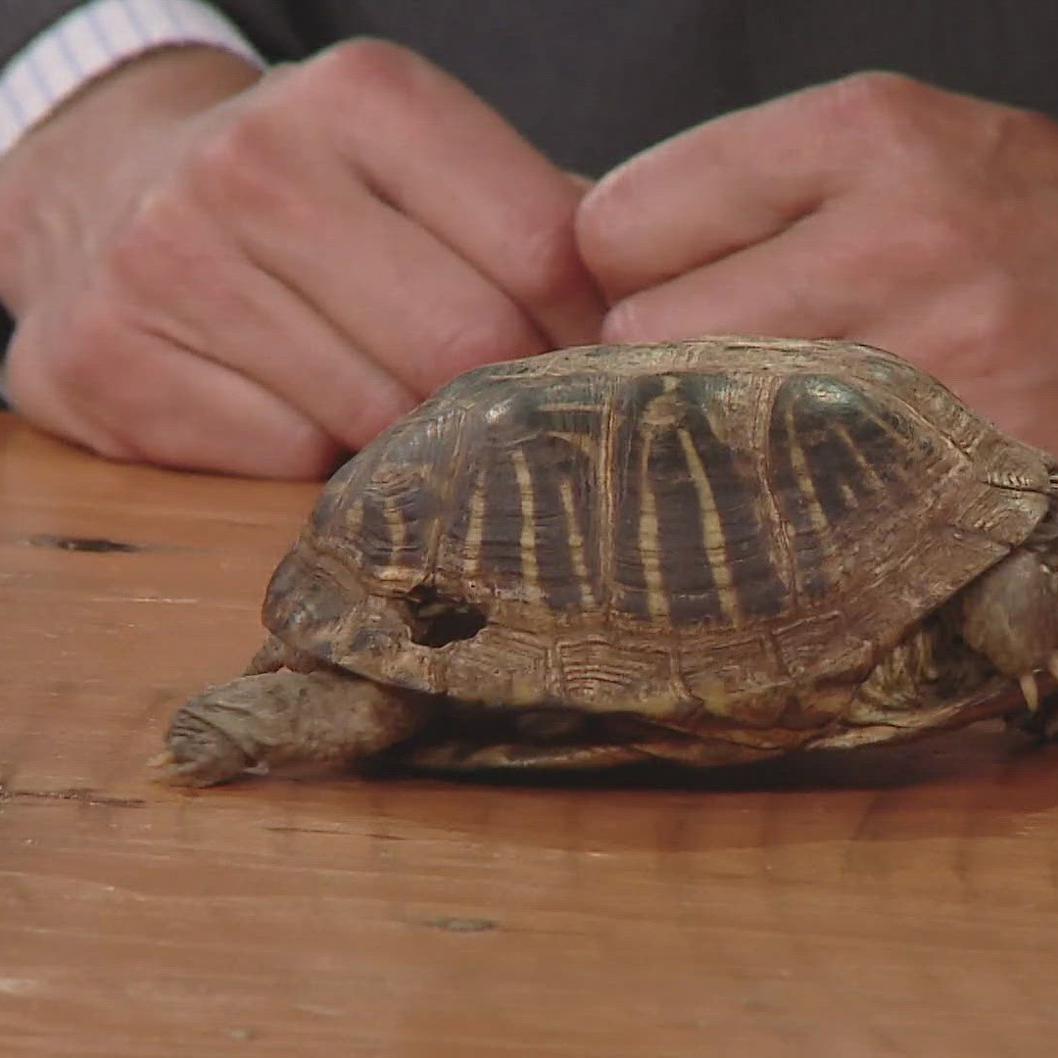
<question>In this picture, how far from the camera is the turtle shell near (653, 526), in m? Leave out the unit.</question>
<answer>0.45</answer>
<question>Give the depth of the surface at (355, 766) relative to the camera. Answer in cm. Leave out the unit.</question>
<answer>46</answer>
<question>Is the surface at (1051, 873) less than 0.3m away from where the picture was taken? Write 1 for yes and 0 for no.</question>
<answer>0</answer>
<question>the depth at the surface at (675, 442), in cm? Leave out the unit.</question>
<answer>45</answer>
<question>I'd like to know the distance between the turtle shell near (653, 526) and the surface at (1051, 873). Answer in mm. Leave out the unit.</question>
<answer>78</answer>
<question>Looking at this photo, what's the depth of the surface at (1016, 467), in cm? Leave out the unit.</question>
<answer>47</answer>
